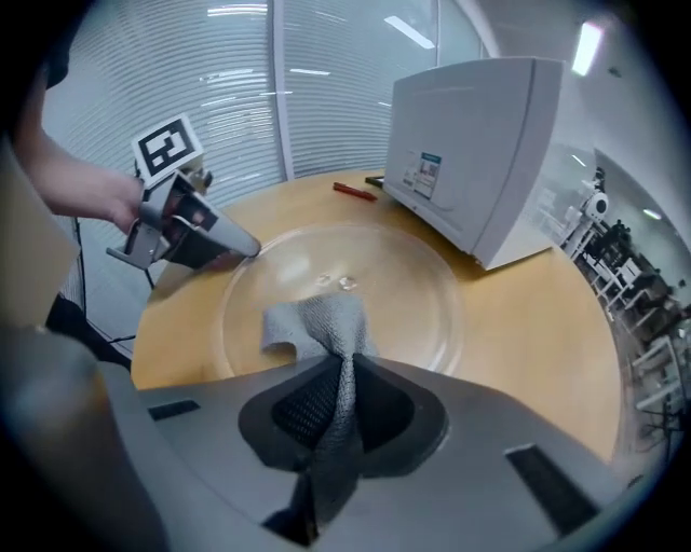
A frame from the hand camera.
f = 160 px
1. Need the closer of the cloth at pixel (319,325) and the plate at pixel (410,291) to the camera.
cloth
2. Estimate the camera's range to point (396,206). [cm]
33.2
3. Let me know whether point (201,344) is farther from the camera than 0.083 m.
yes
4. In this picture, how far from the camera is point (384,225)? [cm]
26.5
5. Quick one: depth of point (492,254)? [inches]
5.8
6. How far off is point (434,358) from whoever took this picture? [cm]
11.3
